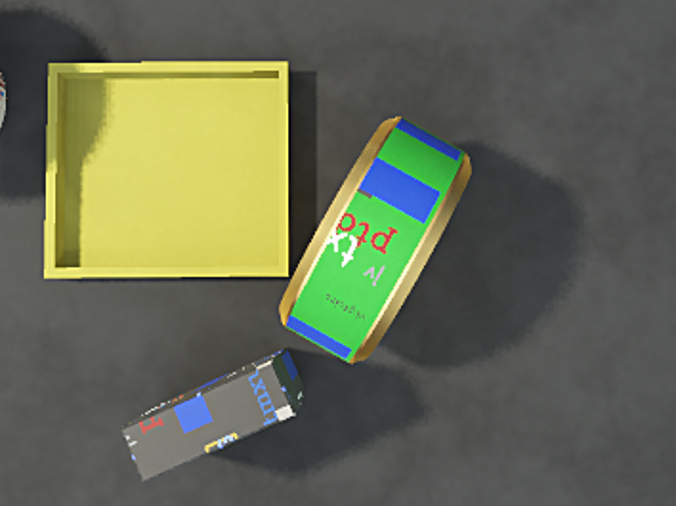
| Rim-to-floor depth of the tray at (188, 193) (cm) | 1.2 centimetres |
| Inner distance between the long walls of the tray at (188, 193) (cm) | 7.7 centimetres |
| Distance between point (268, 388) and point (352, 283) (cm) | 4.5 centimetres |
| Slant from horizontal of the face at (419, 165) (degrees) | 38 deg |
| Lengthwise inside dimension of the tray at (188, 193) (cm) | 8.7 centimetres |
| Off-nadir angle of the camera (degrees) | 2 deg |
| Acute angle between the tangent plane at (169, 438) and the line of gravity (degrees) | 90 deg |
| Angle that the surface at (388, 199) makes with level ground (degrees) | 14 deg |
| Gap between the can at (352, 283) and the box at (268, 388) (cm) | 1.0 centimetres |
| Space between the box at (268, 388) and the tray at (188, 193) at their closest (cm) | 2.8 centimetres |
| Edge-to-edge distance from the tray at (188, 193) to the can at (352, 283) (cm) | 0.5 centimetres |
